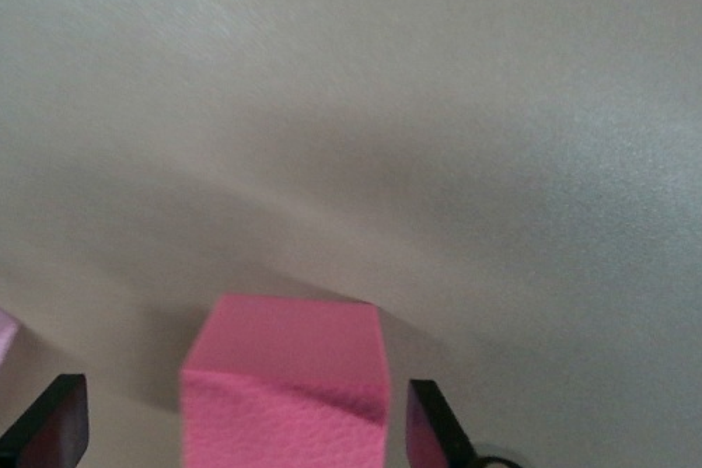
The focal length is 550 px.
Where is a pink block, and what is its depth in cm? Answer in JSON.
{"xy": [285, 377], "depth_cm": 15.0}
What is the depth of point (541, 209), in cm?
19.4
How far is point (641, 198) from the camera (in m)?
0.190
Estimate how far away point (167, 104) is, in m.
0.196
